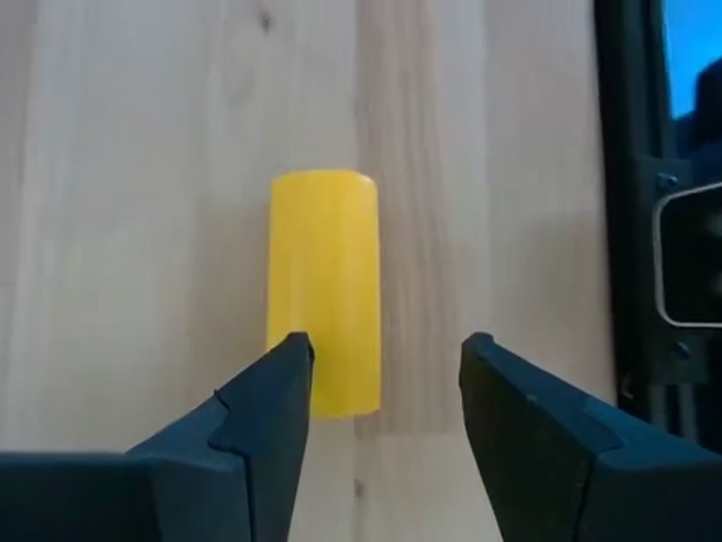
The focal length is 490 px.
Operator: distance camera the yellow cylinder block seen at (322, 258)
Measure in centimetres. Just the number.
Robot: 12.3
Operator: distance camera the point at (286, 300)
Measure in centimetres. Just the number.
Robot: 12.4
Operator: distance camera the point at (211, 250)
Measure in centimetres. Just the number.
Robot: 14.3
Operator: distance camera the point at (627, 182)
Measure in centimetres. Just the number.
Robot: 18.9
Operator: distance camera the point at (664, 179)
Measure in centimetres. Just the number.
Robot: 18.6
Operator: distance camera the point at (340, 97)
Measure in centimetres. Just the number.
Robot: 16.4
